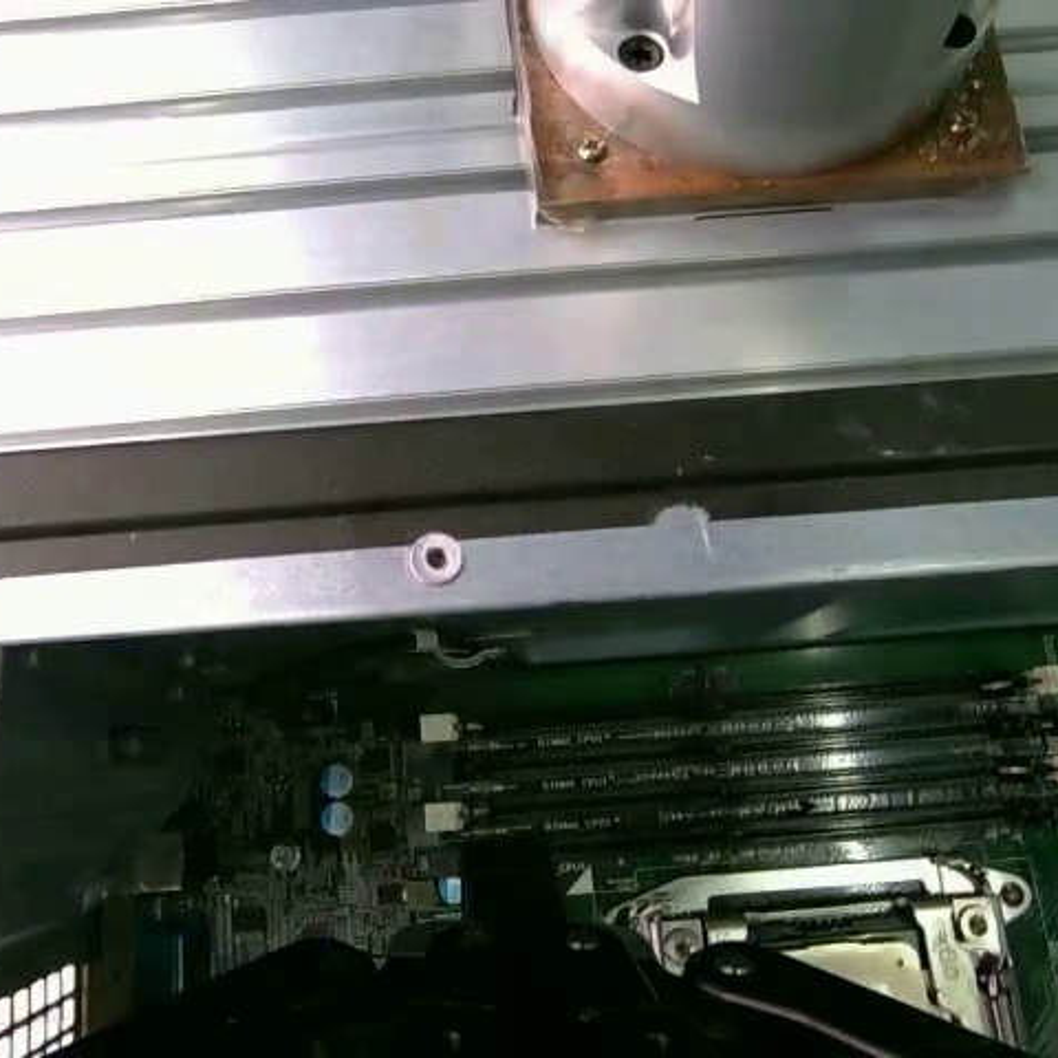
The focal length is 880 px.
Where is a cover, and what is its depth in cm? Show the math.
Pixel: (957, 895)
Edge pixels: (659, 885), (1011, 957)
Span in the image = √((1011 − 659)² + (957 − 885)²) = 359 px
True span ≈ 8.2 cm
Depth = focal length × true span / span in the image = 880 × 8.2 / 359 = 20.1 cm
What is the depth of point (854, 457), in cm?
8.1
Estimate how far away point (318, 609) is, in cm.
8.1
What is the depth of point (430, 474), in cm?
8.2
